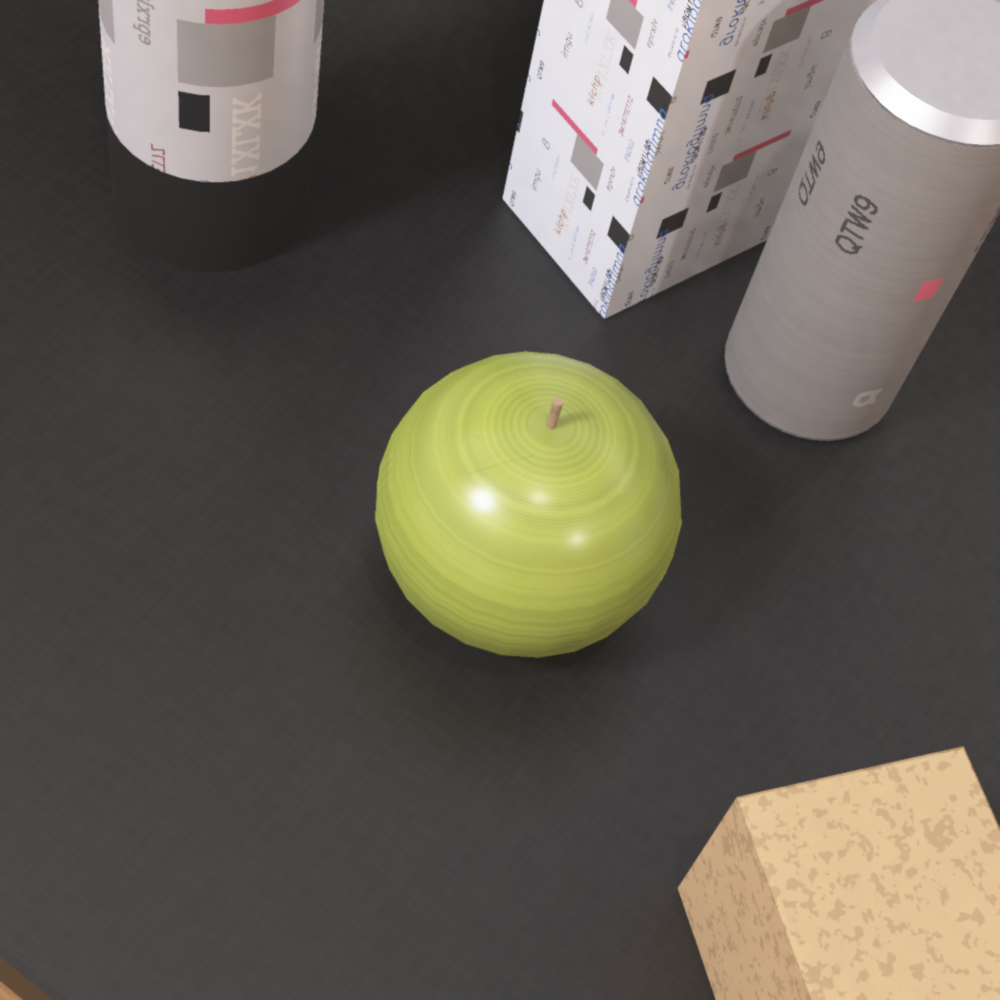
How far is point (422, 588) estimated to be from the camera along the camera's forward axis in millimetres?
437

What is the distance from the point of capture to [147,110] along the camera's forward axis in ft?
1.566

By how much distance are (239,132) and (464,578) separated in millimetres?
145

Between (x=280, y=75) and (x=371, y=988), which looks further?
(x=280, y=75)

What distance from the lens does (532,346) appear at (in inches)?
20.91

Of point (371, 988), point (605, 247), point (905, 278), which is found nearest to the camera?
point (371, 988)

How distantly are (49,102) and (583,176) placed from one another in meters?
0.174

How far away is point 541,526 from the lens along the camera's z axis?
0.419 meters

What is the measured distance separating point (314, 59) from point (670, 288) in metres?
0.135

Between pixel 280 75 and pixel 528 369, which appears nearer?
pixel 528 369

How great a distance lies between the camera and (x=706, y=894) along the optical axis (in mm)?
425

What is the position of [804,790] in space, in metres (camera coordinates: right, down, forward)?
(0.069, 0.065, 0.398)

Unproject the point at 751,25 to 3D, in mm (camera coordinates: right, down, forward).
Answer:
(65, -123, 456)

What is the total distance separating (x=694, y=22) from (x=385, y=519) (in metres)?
0.146

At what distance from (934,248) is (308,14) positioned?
174 millimetres

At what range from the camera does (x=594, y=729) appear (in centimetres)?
46.6

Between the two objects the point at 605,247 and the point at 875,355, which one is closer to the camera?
the point at 875,355

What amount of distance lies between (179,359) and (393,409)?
6.4 centimetres

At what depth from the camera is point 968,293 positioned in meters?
0.567

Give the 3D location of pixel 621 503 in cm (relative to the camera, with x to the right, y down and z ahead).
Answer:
(2.9, 0.1, 42.6)

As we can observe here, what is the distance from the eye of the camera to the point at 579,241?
1.744 ft

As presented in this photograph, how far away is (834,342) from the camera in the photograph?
48.4cm

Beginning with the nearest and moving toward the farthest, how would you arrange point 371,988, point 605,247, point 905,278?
1. point 371,988
2. point 905,278
3. point 605,247
